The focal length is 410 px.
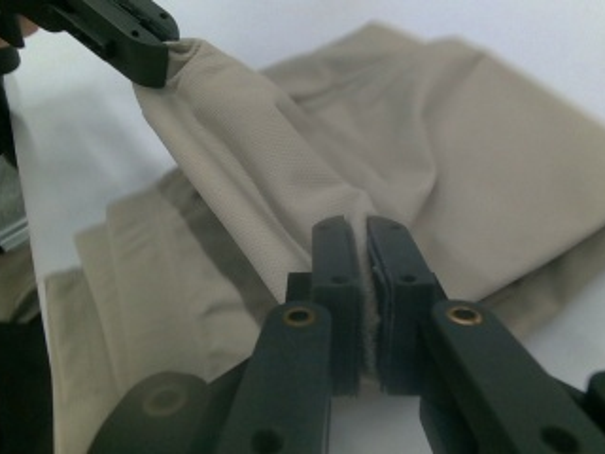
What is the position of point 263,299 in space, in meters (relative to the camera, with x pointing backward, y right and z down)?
(-0.168, -0.016, 0.030)

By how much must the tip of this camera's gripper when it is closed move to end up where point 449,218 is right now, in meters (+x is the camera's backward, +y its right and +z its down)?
(-0.060, 0.049, -0.010)

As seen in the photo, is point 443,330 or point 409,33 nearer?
point 443,330

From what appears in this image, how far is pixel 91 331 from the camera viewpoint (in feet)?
0.59

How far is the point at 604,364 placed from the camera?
14.0 centimetres

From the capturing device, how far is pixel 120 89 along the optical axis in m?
0.32

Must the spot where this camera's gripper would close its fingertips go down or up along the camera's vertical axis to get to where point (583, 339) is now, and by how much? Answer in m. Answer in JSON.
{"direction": "down", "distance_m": 0.035}

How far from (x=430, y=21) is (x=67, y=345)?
11.59 inches

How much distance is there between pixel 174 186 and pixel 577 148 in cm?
20.3

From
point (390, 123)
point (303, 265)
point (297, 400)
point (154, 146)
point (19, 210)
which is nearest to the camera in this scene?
point (297, 400)

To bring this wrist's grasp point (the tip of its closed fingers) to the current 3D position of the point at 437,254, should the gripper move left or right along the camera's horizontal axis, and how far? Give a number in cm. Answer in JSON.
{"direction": "right", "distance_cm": 4.1}

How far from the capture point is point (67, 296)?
0.659ft

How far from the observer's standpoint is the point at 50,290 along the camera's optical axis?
21.3 cm

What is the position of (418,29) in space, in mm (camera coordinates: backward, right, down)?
(-284, 82, -139)

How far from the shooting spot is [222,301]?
0.553 ft

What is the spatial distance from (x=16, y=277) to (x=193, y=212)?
28.6 cm

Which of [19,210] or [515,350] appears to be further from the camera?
[19,210]

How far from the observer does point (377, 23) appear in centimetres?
28.7

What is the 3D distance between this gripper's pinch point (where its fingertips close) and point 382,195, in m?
0.07

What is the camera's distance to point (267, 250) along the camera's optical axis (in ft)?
0.43

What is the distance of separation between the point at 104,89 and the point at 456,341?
34.1cm

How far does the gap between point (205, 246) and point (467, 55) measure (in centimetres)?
17.7

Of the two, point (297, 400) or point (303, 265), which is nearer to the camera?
point (297, 400)

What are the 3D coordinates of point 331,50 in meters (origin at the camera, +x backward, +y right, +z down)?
(-0.255, 0.018, -0.110)

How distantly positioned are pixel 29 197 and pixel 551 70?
32.7cm

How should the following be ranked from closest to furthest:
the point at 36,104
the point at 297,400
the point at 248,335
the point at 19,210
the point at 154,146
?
the point at 297,400 → the point at 248,335 → the point at 154,146 → the point at 36,104 → the point at 19,210

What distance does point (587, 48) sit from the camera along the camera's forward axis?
235 mm
